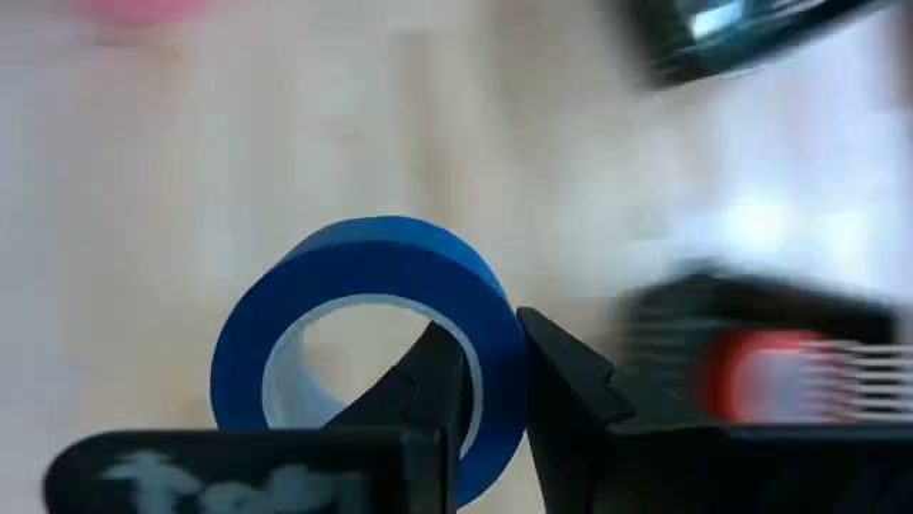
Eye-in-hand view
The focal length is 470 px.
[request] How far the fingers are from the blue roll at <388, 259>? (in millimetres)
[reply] Close to 39 millimetres.
